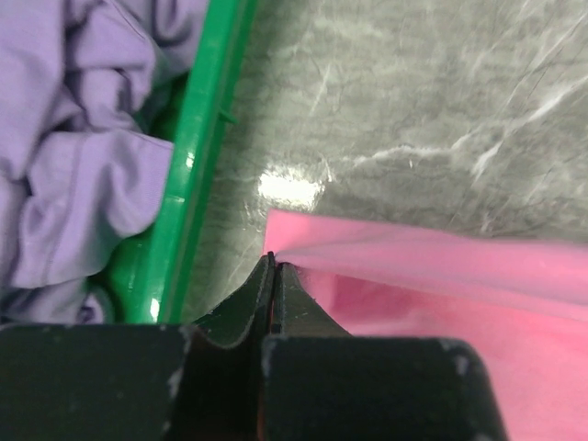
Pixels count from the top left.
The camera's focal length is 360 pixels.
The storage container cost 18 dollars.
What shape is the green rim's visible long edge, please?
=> Long and nearly straight
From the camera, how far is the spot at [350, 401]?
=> I'd say 1.2 in.
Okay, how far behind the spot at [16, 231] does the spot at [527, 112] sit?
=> My estimate is 1.3 in.
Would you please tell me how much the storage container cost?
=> The storage container cost 18 dollars.
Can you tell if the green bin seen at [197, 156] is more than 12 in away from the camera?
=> no
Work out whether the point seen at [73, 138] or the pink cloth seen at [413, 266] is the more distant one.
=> The pink cloth is further away.
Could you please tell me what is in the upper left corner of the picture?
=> It is a crumpled piece of purple fabric.
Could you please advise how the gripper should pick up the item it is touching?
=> Pinch the fabric gently near its corner and lift it slowly so it doesn't slip or snag.
